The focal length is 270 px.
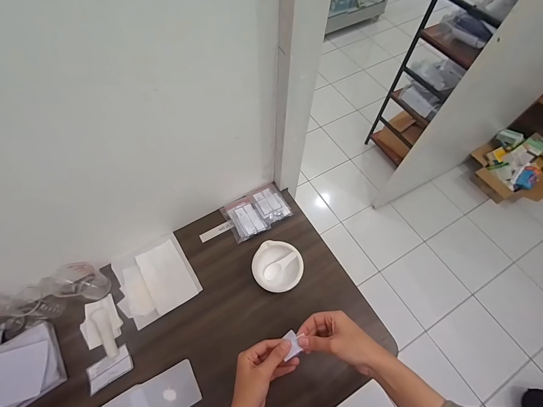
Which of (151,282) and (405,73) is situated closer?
(151,282)

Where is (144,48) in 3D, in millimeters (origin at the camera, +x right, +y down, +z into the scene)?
(-248, -305, 536)

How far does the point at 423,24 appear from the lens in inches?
43.58

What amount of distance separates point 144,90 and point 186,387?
580mm

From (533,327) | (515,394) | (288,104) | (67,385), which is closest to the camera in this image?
(288,104)

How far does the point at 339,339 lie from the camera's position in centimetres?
38.0

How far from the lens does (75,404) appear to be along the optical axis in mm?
473

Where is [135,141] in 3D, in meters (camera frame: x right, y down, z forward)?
(-0.296, -0.134, 0.593)

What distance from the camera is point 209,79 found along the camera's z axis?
59.2 centimetres

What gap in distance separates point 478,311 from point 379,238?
536mm

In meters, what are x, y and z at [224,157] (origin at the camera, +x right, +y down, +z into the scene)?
(-0.109, -0.109, 0.641)

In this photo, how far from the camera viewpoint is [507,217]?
1.491 m

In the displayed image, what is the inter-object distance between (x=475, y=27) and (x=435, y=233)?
958 millimetres

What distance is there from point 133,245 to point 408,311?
1.236m

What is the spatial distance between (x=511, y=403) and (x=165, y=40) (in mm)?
1706

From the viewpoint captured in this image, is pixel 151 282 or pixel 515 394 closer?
pixel 151 282

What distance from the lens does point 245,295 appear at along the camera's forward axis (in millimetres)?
555

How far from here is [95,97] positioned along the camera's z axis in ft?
1.759

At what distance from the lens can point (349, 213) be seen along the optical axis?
4.896ft

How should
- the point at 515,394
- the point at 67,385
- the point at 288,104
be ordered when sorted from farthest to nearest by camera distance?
the point at 515,394 > the point at 67,385 > the point at 288,104

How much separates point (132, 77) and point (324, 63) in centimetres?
195.9

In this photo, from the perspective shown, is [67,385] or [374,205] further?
[374,205]

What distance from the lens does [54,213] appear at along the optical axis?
0.524 m
